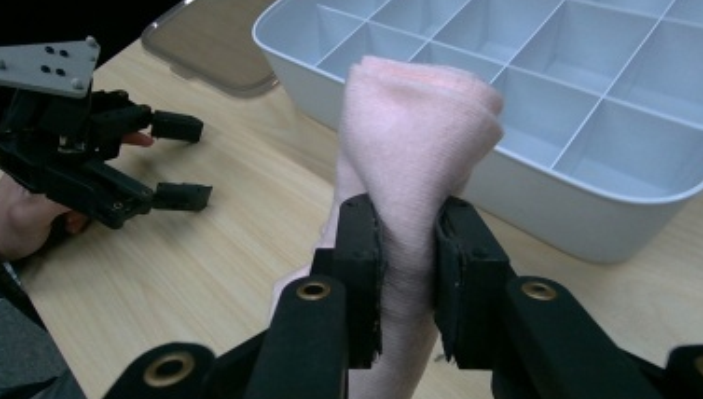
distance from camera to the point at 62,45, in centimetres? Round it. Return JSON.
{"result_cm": 27}
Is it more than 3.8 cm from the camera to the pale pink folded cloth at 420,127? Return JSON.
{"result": true}
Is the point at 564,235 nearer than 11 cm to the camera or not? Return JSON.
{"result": false}
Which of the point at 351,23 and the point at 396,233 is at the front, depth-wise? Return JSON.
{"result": "point at 396,233"}
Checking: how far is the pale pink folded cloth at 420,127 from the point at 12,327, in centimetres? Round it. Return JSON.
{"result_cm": 141}
